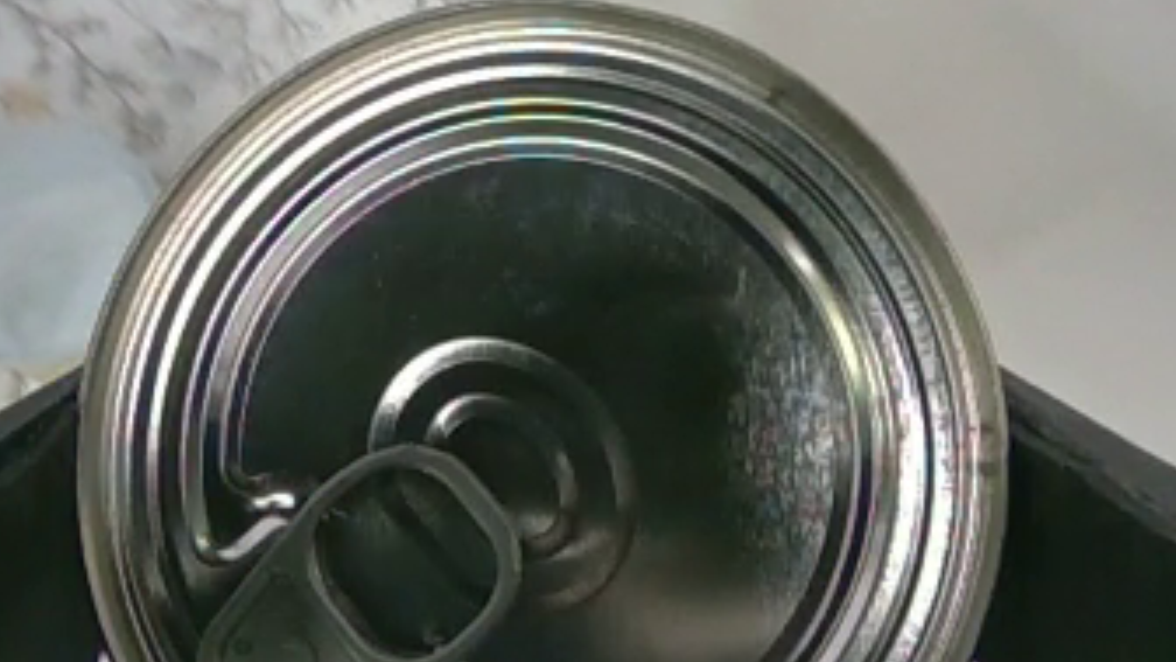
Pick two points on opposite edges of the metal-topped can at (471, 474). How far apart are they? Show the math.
Actual span ≈ 7.7 cm
Opposite edges: (82, 474), (1002, 474)
Apparent span = 1002 − 82 = 920 px
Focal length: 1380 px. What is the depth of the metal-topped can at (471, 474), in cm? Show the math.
Depth = focal length × actual span / apparent span = 1380 × 7.7 / 920 = 11.6 cm
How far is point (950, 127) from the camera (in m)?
0.299
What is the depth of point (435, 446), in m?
0.119
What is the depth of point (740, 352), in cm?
11.8
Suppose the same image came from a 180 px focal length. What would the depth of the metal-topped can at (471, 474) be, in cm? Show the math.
Depth = focal length × actual span / apparent span = 180 × 7.7 / 920 = 1.5 cm
